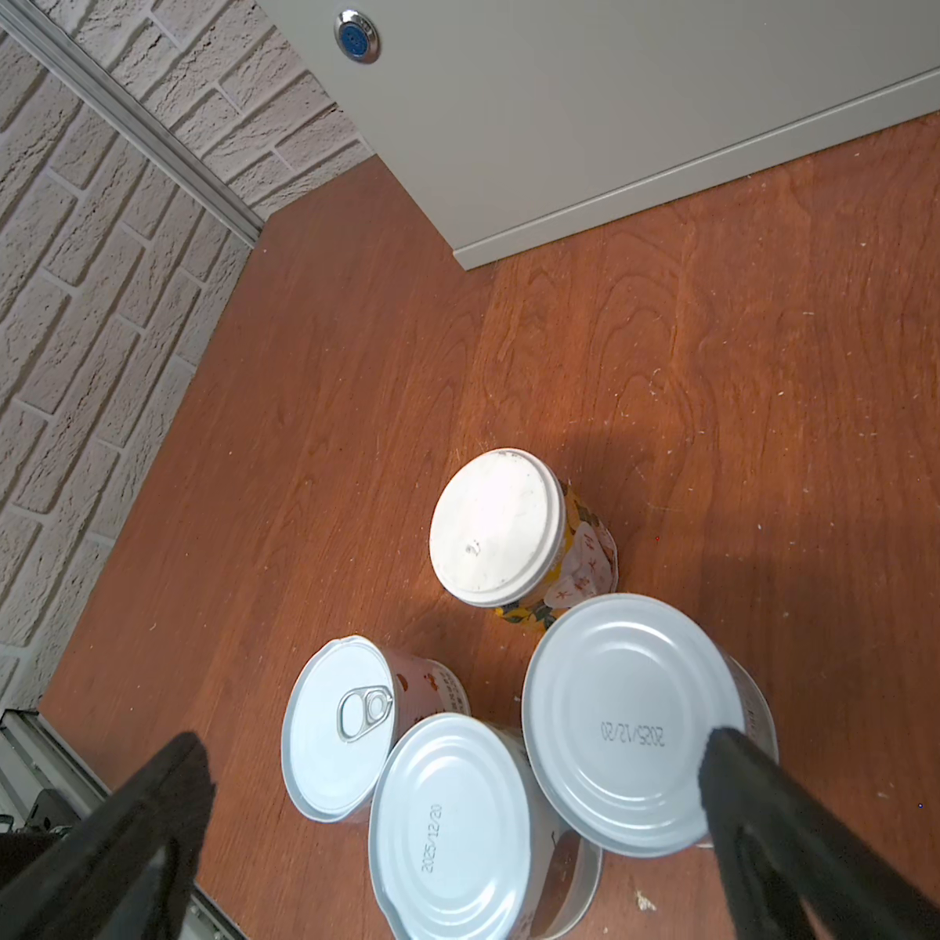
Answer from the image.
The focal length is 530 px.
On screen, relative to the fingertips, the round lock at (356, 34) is higher.
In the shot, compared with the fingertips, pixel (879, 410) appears higher.
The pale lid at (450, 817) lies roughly 12.9 centimeters from the fingertips.
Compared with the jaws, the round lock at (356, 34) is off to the left.
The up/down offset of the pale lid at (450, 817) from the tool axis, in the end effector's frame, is 11.4 centimeters down.
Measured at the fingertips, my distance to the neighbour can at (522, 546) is 12.3 centimeters.
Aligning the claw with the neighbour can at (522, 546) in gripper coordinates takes 3.0 centimeters to the right and 3.8 centimeters down.
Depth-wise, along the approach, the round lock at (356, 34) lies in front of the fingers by 30.0 centimeters.
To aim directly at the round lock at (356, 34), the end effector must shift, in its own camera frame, up.
